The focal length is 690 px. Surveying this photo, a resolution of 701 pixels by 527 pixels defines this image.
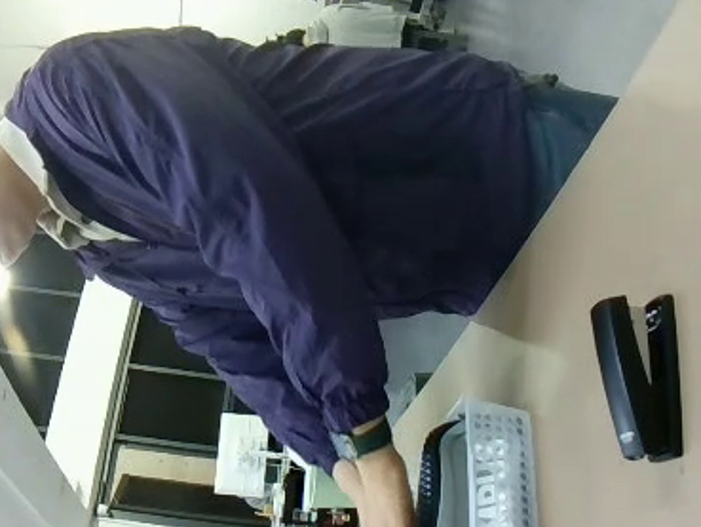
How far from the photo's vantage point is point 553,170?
0.811 meters

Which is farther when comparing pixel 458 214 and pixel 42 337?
pixel 42 337

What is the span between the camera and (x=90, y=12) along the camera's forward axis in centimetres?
388.4

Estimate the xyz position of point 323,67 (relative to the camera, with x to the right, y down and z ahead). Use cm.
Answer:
(-3.0, -22.9, 78.5)

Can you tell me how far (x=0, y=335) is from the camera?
15.813 feet

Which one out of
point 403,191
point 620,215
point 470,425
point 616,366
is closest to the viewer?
point 616,366

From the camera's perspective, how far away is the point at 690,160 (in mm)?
467

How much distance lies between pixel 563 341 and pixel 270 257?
29.1cm

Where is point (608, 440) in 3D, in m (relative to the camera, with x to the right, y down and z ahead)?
(0.211, 0.139, 0.521)

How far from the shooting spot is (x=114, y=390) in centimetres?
477.9

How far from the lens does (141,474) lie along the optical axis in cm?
471.8

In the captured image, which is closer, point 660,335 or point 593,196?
point 660,335

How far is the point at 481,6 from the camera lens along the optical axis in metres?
4.001

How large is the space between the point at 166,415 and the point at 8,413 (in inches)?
69.53

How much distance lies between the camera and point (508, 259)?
86.4 centimetres

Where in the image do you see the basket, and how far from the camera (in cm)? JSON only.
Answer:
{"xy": [498, 514], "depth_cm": 63.1}

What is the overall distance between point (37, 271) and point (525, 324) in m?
5.079

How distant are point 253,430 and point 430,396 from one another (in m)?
3.151
